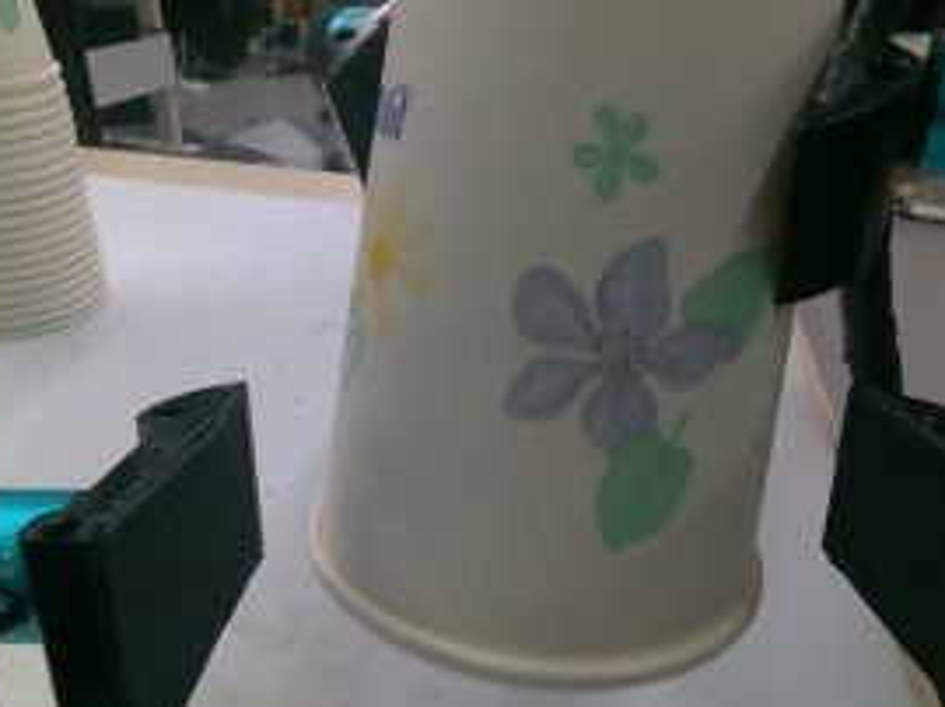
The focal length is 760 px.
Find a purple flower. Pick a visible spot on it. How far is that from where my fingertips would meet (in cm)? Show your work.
Where the fingertips would meet: pixel (540, 469), depth ≈ 11.4 cm
Purple flower: pixel (614, 341), depth ≈ 8.9 cm
Forward = object depth - fingertip depth = 8.9 - 11.4 = -2.5 cm
Right of the fingertips ≈ 0.7 cm
Down from the fingertips ≈ -1.7 cm
Distance = √(forward² + right² + down²) = √((-2.5)² + 0.7² + (-1.7)²) = 3.1 cm
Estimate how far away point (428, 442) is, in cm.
9.7
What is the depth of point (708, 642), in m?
0.11
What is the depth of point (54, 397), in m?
0.29
